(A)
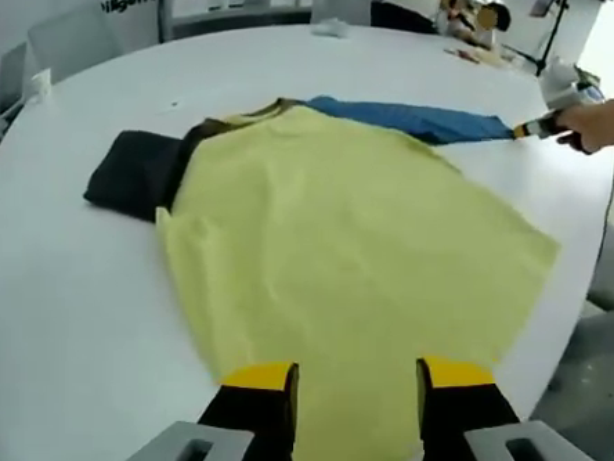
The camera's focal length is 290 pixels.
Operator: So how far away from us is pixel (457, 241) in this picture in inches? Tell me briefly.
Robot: 10.1 in from the camera.
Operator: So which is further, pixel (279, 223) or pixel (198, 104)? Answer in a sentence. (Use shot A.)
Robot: The farther one is pixel (198, 104).
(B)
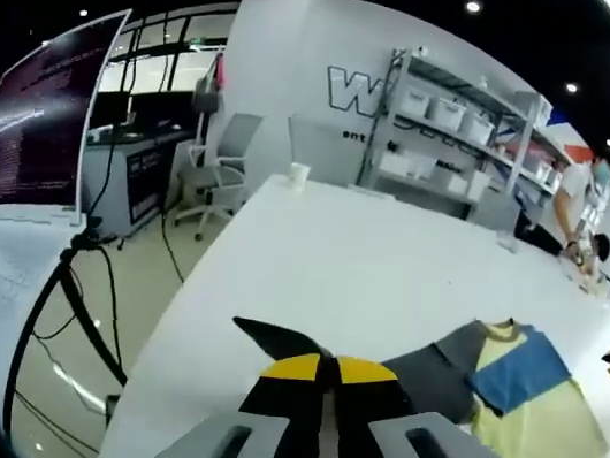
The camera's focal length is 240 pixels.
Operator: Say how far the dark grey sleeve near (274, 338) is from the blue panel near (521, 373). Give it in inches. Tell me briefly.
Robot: Approximately 16.4 in.
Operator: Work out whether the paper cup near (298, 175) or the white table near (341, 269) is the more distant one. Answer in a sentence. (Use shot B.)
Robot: The more distant is the paper cup.
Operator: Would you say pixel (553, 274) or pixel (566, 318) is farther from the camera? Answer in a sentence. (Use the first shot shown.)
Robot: Pixel (553, 274), it's more distant.
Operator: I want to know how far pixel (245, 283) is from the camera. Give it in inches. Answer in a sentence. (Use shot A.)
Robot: The camera is 8.5 in from pixel (245, 283).
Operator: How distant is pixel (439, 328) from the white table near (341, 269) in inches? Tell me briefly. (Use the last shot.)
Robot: ~8.2 in
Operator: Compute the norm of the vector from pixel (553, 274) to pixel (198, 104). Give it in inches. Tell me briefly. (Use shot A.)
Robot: Around 21.4 in, point to point.
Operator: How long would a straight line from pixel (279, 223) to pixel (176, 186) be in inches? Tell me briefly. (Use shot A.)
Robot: 4.7 in or so.
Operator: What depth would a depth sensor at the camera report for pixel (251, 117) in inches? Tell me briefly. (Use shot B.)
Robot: Maybe 74.4 in.
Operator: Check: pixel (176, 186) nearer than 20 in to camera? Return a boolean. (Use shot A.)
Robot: true
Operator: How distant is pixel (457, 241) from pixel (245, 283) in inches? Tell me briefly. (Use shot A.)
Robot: Around 7.8 in.
